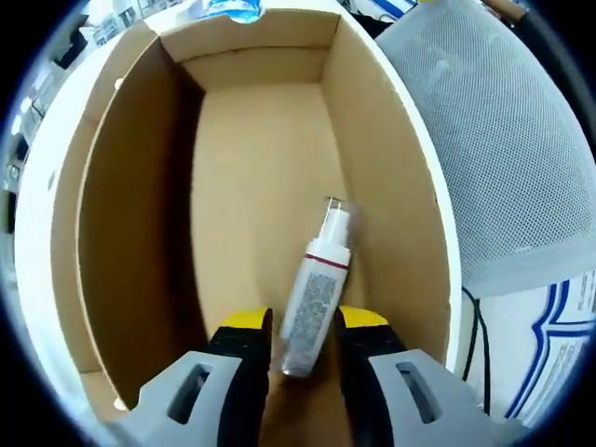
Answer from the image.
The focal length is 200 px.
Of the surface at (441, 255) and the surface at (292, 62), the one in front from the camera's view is the surface at (441, 255).
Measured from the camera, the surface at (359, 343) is 3 inches away.
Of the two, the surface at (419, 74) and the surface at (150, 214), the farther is the surface at (419, 74).
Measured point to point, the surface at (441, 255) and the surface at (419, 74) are 12 inches apart.
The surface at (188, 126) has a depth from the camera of 6 inches.
